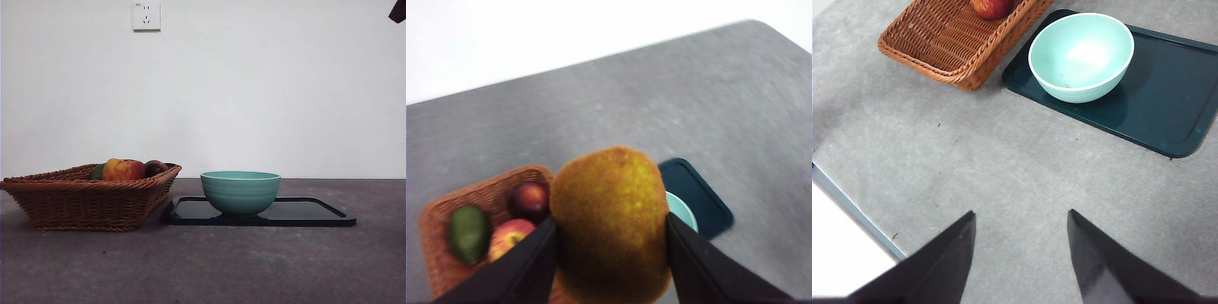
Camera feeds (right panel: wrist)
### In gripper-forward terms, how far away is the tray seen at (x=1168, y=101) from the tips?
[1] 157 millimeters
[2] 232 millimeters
[2] 232 millimeters

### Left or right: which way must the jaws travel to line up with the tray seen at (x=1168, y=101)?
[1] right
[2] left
[1] right

